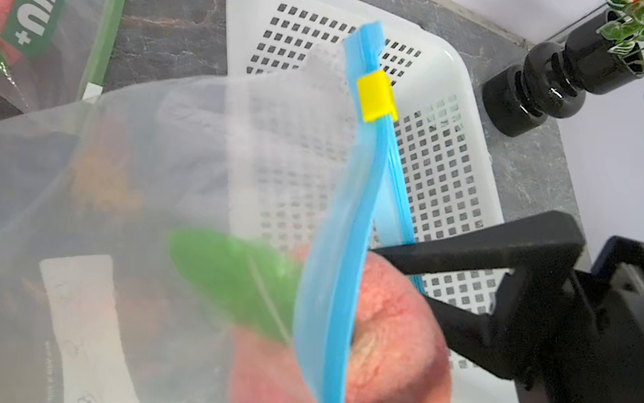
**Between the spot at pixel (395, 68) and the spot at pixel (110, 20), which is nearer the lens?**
the spot at pixel (110, 20)

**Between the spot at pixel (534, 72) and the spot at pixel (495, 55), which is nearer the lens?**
the spot at pixel (534, 72)

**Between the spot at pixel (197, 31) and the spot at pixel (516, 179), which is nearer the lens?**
the spot at pixel (197, 31)

